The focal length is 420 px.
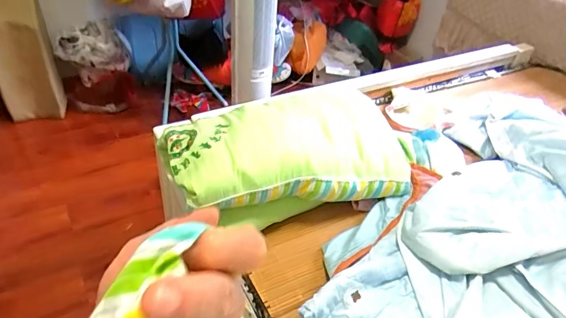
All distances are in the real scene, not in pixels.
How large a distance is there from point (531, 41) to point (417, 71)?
0.558m

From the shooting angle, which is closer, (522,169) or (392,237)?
(392,237)

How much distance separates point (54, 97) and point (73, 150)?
0.243m

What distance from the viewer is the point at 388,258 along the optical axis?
0.773 metres

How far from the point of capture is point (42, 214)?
4.574 feet

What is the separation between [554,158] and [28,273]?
1455 mm

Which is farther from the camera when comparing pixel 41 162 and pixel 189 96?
pixel 189 96

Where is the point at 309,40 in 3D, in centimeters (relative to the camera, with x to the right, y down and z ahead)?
(11.5, -51.8, 182.8)

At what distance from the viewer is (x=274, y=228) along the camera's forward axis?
876 mm

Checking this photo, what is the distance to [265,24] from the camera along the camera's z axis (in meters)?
1.528

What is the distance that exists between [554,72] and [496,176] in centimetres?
86.6

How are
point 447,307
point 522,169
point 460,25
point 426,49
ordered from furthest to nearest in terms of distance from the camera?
point 426,49 > point 460,25 > point 522,169 > point 447,307

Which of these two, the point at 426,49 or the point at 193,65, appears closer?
the point at 193,65

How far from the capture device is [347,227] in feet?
2.940

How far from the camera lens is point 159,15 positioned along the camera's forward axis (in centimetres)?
145.1

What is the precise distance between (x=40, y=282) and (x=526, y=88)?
1713 mm

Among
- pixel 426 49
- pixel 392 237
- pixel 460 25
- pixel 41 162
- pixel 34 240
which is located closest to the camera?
pixel 392 237

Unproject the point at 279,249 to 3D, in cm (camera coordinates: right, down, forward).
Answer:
(-0.7, 18.4, 84.7)

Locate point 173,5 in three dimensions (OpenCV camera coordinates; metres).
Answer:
(-0.359, -0.503, 1.365)

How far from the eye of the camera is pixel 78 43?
1.631m

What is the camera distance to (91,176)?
1521 millimetres

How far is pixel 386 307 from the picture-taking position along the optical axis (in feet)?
2.368

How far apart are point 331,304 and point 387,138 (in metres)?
0.452
